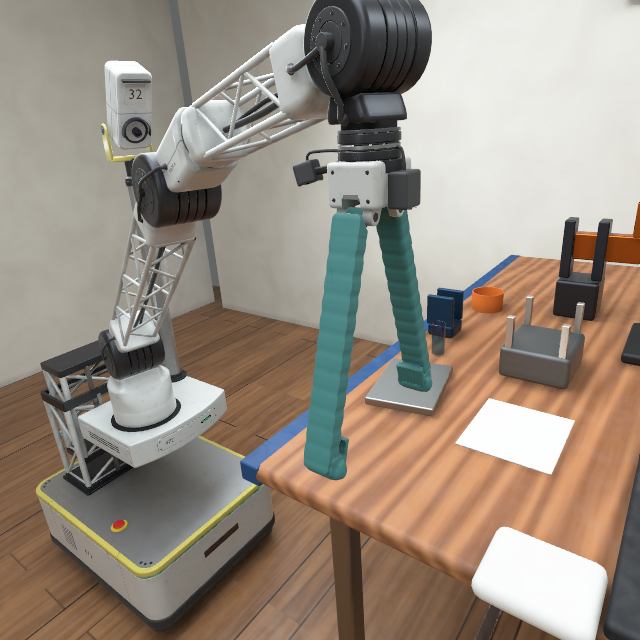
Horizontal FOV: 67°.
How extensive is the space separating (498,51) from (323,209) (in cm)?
130.6

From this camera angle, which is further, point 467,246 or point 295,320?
point 295,320

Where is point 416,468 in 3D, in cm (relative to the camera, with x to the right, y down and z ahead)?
(18.2, 27.9, 91.6)

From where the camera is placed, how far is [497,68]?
226.9 centimetres

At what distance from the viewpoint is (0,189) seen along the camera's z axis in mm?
2795

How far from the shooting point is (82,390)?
113.03 inches

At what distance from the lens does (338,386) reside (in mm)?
491

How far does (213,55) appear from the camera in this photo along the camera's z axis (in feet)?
10.65

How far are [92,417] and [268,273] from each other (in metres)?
2.24

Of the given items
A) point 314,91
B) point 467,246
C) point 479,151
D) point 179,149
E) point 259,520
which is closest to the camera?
point 314,91

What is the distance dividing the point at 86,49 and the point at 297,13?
1.36 meters

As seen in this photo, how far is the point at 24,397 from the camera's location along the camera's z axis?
2837mm

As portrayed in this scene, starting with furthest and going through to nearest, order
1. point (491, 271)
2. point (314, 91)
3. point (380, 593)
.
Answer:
point (491, 271)
point (380, 593)
point (314, 91)

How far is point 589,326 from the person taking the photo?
57.51 inches

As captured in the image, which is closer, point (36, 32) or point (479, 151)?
point (479, 151)

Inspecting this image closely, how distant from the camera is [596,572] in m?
0.65

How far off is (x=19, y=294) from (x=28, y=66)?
132.4 centimetres

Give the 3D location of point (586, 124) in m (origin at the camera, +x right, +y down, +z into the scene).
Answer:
(1.169, -0.857, 2.134)

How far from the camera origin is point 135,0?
127.44 inches

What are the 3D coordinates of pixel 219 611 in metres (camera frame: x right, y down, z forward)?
(-0.306, 0.888, 1.482)

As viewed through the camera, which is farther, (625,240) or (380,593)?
(380,593)

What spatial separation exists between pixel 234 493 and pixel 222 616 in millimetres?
351

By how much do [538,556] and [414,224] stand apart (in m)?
2.30
